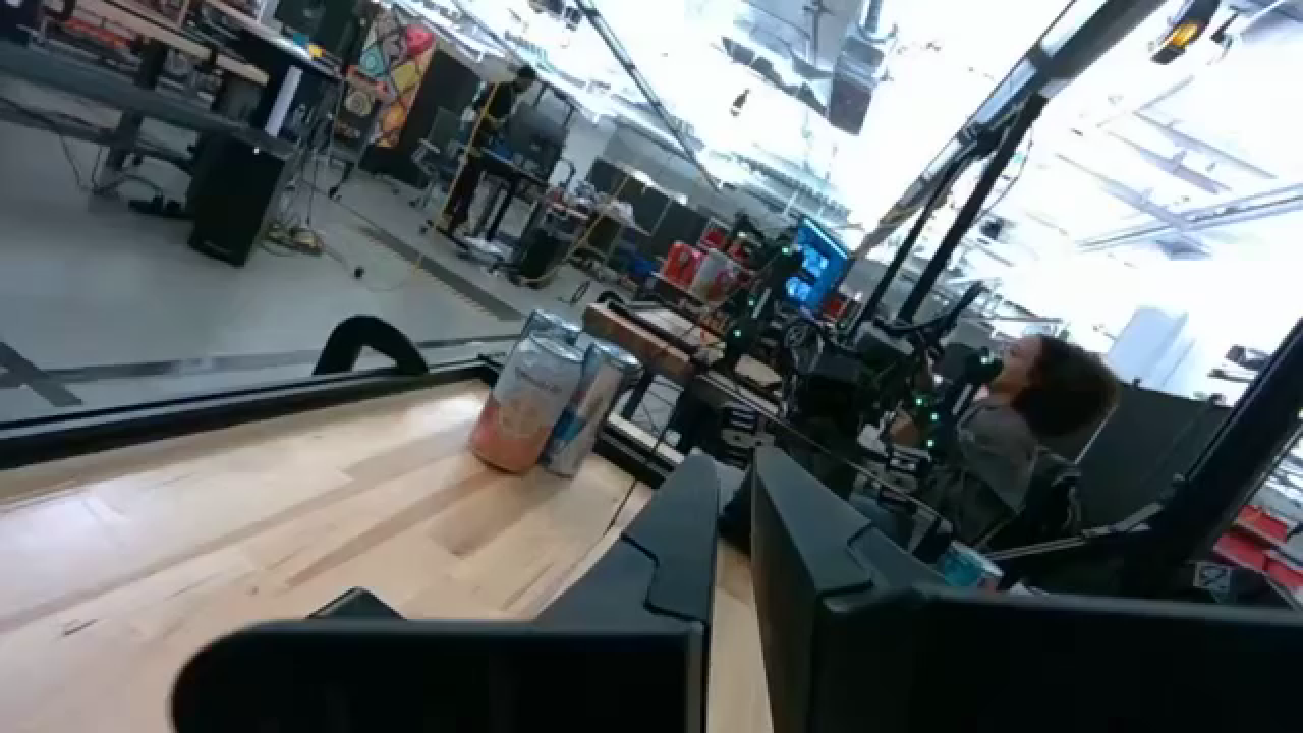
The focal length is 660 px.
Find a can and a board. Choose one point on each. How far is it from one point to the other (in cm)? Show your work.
Can: pixel (613, 365), depth ≈ 61.1 cm
Board: pixel (184, 538), depth ≈ 34.4 cm
Difference across the image ≈ 23.0 cm
Depth difference = 61.1 − 34.4 = 26.7 cm
Distance = √(difference across the image² + depth difference²) = √(23.0² + 26.7²) = 35.2 cm
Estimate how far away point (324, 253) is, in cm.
415.3
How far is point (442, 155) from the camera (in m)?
5.535
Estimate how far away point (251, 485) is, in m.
0.410
